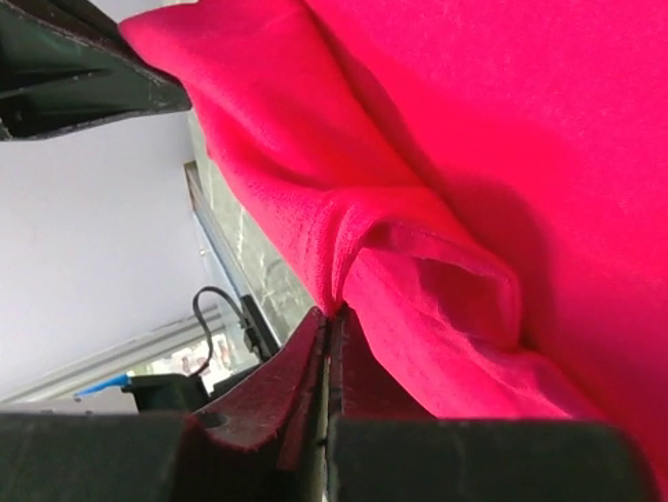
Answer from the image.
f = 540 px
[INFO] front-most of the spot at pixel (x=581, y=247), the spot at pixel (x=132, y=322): the spot at pixel (x=581, y=247)
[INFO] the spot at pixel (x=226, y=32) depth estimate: 195 millimetres
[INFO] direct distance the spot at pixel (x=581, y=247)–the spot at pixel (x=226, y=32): 144 millimetres
